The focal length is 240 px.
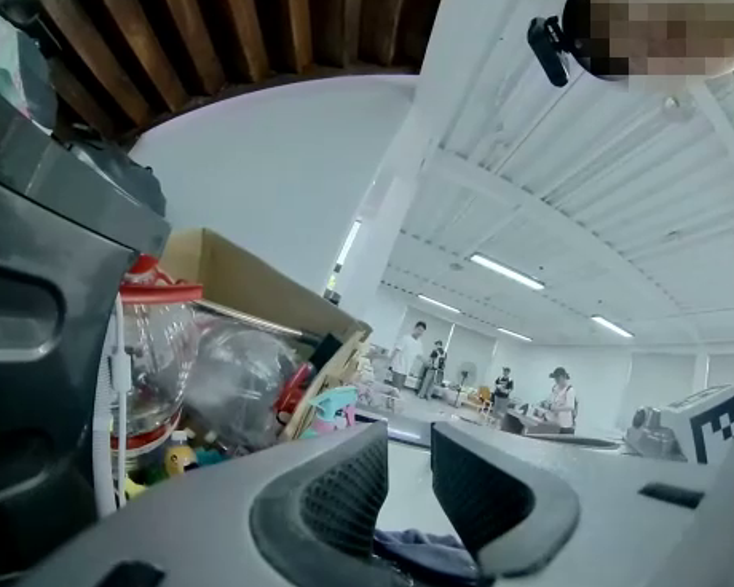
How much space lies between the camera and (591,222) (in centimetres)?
174.1

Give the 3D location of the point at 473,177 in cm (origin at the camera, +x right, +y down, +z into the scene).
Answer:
(90.0, -103.5, 188.2)

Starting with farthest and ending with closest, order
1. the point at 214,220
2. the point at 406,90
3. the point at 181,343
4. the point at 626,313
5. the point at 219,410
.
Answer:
the point at 626,313 > the point at 406,90 > the point at 214,220 > the point at 219,410 > the point at 181,343

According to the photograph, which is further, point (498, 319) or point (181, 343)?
point (498, 319)

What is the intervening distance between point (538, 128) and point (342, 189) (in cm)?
149.1

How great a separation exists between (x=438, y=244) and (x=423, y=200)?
1043mm

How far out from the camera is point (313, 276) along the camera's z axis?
115.6cm

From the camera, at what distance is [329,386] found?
0.485m

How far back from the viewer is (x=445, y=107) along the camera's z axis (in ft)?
4.337

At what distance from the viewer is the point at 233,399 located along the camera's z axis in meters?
0.450

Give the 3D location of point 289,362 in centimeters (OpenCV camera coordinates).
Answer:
(-17.9, 15.6, 53.2)

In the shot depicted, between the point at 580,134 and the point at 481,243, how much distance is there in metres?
1.903

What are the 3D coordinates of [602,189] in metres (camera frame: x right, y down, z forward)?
(1.924, -0.936, 1.377)

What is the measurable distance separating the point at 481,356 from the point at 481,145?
3.615 metres

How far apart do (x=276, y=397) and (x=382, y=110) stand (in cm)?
161.4

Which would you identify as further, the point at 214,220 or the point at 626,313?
the point at 626,313

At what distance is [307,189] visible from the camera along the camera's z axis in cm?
120.7

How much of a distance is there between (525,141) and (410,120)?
89.4 cm

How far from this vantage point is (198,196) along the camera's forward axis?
45.23 inches

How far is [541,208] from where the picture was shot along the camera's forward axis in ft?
6.130

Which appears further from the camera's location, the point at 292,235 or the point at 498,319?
the point at 498,319

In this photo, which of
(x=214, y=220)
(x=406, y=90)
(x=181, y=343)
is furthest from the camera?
(x=406, y=90)

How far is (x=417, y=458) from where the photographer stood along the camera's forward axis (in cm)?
61.0
